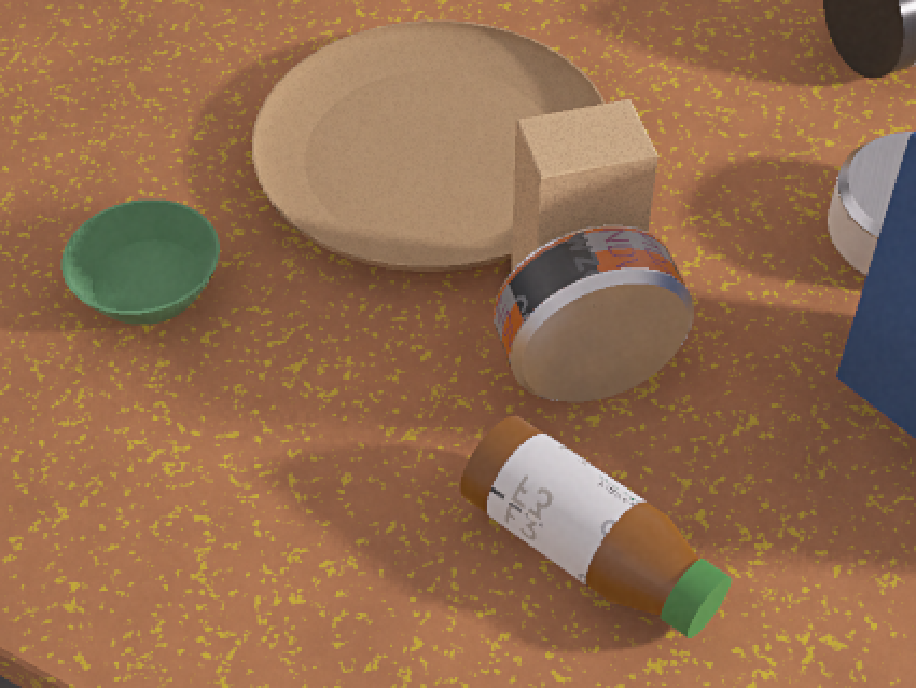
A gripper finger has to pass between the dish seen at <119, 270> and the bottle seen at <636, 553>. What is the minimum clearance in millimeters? 169
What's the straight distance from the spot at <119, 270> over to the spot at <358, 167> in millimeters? 139
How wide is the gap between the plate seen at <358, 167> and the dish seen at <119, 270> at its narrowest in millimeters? 35
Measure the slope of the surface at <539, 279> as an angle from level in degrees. 39
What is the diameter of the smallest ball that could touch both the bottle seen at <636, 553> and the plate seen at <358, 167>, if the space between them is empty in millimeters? 107
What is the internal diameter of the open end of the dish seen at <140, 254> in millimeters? 73
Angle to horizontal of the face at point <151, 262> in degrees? 0
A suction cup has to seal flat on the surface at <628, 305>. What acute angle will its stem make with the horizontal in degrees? 0
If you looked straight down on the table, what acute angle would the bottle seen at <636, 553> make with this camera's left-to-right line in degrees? 41
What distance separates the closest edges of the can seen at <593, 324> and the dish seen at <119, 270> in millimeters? 142
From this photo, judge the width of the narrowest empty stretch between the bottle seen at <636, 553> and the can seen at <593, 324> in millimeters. 21
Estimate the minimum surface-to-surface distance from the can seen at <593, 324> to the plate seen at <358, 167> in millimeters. 53
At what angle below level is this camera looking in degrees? 50
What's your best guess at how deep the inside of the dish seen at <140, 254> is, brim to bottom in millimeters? 18
